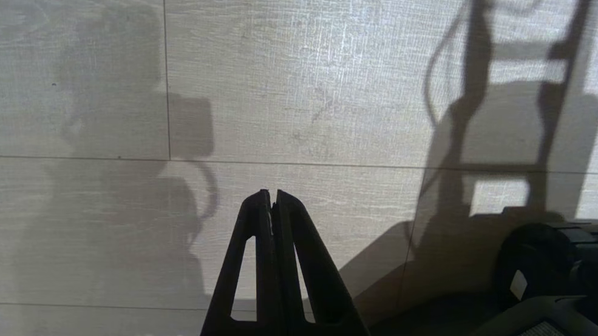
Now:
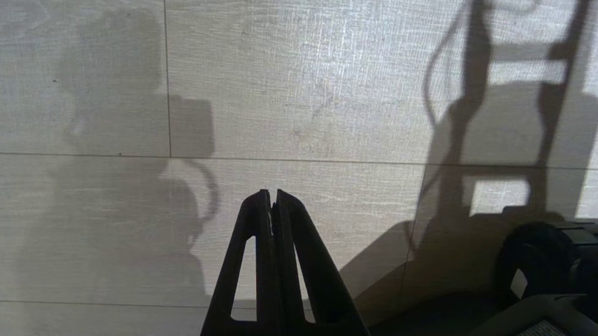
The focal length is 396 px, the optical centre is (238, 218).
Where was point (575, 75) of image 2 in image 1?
[574, 79]
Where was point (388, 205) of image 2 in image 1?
[387, 208]
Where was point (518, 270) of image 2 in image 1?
[518, 272]
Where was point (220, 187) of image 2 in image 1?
[220, 190]
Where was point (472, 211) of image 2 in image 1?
[472, 211]
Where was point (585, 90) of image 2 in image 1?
[584, 94]
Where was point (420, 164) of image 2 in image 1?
[419, 167]
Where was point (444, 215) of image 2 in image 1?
[443, 218]
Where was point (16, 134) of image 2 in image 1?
[15, 137]
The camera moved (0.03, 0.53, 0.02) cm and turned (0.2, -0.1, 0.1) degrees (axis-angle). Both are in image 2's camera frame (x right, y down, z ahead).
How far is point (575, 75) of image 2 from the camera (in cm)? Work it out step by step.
Match in image 1: (574, 79)
Lens distortion: small
Without the rotation = (574, 79) rotated by (-0.2, 0.1, -0.1) degrees = (575, 80)
Parallax in y = 80 - 75 = 5 px, too small to triangulate
Depth: about 39.7 cm
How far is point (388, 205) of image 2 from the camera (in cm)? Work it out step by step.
Match in image 1: (387, 208)
Lens distortion: small
Without the rotation = (387, 208) rotated by (-0.2, 0.1, -0.1) degrees = (388, 209)
Parallax in y = 209 - 205 = 4 px, too small to triangulate
Depth: about 45.5 cm
